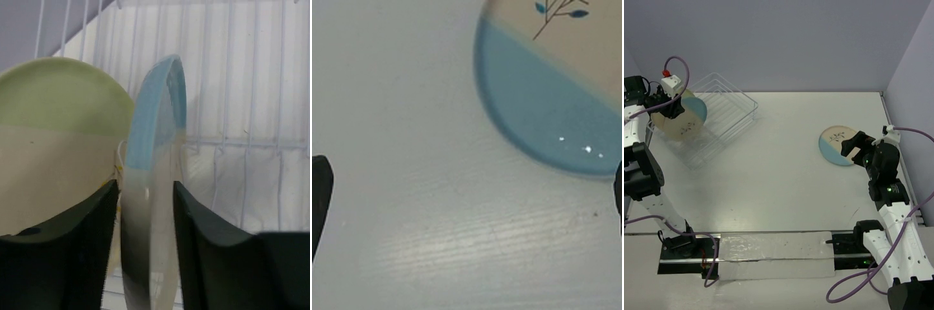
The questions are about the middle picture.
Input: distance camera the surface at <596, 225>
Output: 32.7 cm.
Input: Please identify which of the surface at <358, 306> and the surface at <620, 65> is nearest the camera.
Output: The surface at <620, 65>.
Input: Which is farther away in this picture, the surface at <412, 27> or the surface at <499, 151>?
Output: The surface at <412, 27>.
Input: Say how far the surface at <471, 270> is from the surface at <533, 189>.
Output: 7.2 cm.
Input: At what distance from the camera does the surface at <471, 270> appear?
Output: 36.3 cm.
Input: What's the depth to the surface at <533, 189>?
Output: 35.3 cm.
